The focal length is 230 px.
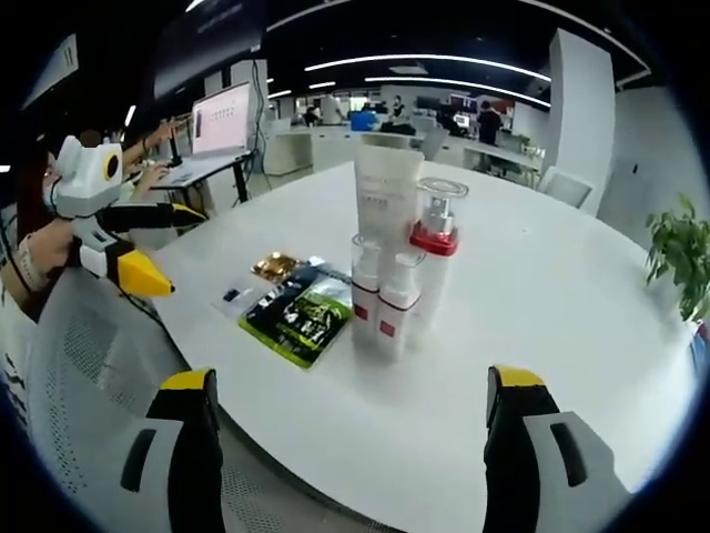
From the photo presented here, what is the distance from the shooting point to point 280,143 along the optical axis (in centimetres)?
306.9

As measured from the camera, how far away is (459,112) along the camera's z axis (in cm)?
328.8

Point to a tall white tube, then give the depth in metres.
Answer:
[385,198], 0.182 metres

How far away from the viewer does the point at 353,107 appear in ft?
13.467

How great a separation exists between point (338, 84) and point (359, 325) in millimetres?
5423

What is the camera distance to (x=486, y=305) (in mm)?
280

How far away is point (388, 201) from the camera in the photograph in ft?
0.595

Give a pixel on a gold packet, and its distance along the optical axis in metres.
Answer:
[273,267], 0.359 metres

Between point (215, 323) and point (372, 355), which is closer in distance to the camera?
point (372, 355)

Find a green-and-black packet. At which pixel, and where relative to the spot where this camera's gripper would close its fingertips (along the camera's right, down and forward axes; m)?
(292, 322), offset (-0.081, 0.010, 0.139)

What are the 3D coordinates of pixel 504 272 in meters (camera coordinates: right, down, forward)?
(0.257, 0.009, 0.336)

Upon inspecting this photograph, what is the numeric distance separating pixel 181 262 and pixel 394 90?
4.918 m

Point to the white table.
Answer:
(577, 322)

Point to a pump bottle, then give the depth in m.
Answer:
(435, 261), 0.172 m

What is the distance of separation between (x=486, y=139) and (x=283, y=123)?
10.208 feet

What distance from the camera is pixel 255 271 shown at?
0.351 m

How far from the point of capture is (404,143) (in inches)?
93.88

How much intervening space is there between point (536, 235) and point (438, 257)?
19.13 inches

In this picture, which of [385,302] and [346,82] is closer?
[385,302]

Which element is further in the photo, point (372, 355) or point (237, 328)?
point (237, 328)

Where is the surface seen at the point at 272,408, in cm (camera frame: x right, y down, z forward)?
(-7.4, 13.2, 18.3)

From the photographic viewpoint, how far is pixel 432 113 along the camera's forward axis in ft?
11.739
